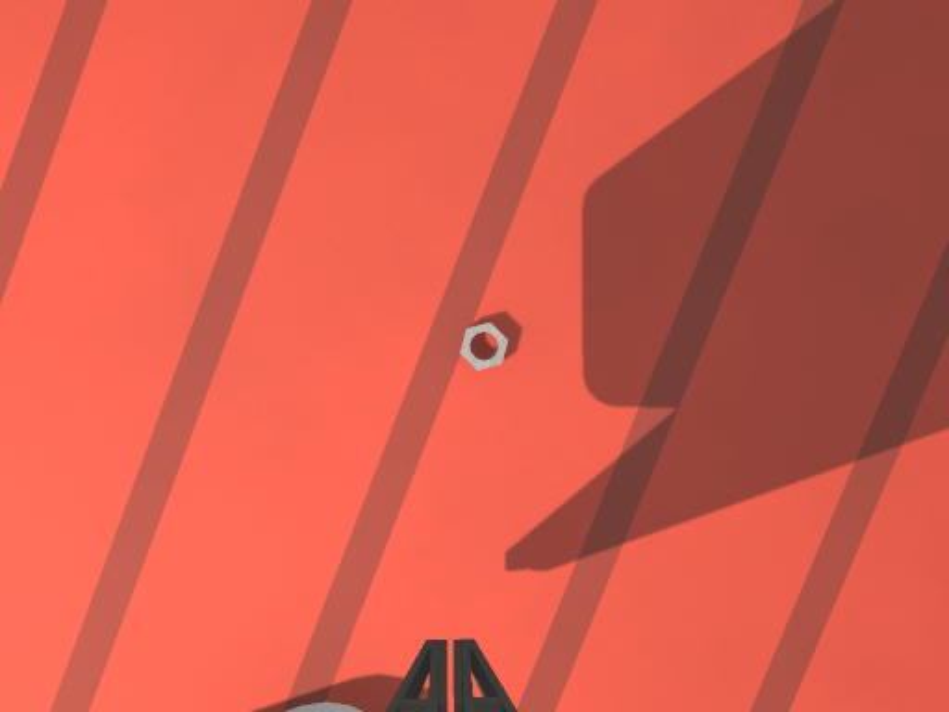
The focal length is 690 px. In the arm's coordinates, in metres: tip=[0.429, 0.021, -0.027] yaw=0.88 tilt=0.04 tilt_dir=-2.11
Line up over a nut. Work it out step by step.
Nut: at (493, 358)
Going straight down, the gripper lands at: (454, 601)
Error right in the image ~ 0.009 m
Error up in the image ~ 0.057 m
Image right, in the arm's axes = (cos(yaw), sin(yaw)) = (cos(0.88), sin(0.88)) = (0.637, 0.771)
Image up, in the arm's axes = (-sin(yaw), cos(yaw)) = (-0.771, 0.637)
Move = error right * image right + error up * image up = 0.009 * (0.637, 0.771) + 0.057 * (-0.771, 0.637) = (-0.038, 0.043) m
New position = tip + move = (0.429, 0.021) + (-0.038, 0.043) = (0.391, 0.064) m
Distance to move = sqrt((-0.038)**2 + 0.043**2) = 0.057 m
Lined up before the move (within 0.02 m)? 0.057 >= 0.02, so no
